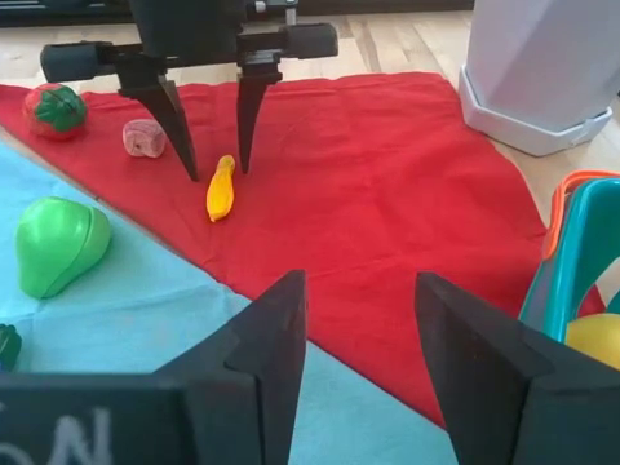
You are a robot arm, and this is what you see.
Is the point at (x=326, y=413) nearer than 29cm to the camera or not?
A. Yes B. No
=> A. Yes
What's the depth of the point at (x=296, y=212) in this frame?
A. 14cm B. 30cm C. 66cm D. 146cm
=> B. 30cm
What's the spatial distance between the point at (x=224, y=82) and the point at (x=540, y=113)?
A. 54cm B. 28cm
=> B. 28cm
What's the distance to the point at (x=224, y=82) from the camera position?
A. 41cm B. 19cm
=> A. 41cm
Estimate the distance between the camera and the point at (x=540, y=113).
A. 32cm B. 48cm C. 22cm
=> A. 32cm
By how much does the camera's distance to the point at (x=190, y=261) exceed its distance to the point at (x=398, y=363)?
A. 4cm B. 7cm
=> A. 4cm
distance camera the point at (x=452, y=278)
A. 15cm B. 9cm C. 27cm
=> C. 27cm
